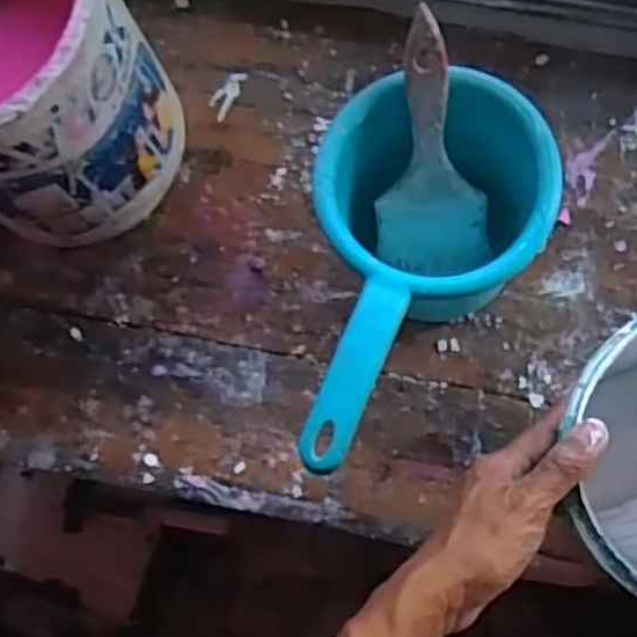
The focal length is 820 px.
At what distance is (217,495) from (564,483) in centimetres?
29.4

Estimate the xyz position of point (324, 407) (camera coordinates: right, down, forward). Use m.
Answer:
(0.004, 0.053, 0.483)

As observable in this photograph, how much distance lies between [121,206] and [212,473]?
0.211 metres

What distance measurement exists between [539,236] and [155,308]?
308 millimetres

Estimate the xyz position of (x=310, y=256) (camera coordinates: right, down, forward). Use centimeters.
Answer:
(-0.5, -4.6, 64.5)

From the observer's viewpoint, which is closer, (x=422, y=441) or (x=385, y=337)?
(x=385, y=337)

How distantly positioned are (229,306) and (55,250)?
0.150 meters

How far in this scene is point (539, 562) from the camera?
448 millimetres

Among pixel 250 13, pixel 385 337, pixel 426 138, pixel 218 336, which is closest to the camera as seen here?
pixel 385 337

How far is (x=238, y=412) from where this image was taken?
62.0cm

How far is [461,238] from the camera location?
59.3 cm

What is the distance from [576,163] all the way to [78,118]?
0.357 meters

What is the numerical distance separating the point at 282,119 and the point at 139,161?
12.1 centimetres

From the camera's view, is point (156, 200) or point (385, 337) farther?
point (156, 200)

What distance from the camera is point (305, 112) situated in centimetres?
67.9

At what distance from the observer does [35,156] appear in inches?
21.39

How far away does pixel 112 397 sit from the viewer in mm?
641

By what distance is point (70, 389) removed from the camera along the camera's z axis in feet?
2.141

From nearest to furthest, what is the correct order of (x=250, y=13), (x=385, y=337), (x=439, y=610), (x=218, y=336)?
(x=439, y=610) < (x=385, y=337) < (x=218, y=336) < (x=250, y=13)

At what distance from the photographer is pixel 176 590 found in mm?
1310

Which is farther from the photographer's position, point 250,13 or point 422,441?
point 250,13

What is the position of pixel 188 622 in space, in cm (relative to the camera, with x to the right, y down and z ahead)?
(-21.2, 49.7, 131.1)

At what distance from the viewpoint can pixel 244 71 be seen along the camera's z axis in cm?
70.0
